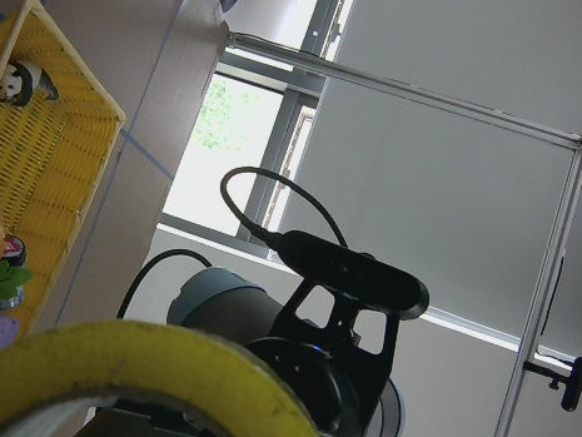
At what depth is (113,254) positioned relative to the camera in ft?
3.79

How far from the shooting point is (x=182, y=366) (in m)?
0.09

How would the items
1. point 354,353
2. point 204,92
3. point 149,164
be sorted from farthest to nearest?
point 204,92 → point 149,164 → point 354,353

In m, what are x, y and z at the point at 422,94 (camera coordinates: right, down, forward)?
(0.319, -0.302, 1.424)

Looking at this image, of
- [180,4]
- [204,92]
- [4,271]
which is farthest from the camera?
[204,92]

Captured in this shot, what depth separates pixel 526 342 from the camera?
4.457 ft

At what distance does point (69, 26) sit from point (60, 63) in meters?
0.11

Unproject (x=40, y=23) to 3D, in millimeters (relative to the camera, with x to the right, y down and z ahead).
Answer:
(-241, -188, 547)

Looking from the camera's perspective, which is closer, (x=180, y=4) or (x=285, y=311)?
(x=285, y=311)

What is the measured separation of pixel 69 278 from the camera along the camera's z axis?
38.68 inches

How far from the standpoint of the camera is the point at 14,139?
66.3cm

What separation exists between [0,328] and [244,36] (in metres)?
1.00

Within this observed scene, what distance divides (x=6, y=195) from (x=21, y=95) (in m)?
0.15

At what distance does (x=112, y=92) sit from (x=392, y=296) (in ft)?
2.37

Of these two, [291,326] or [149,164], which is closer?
[291,326]

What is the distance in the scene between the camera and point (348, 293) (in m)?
0.32

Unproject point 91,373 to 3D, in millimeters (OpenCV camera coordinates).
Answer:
(-30, 24, 87)

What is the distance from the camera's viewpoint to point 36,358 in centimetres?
8.8

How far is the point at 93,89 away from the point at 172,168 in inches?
26.42

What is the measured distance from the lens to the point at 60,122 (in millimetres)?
747

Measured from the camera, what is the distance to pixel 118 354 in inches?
3.50
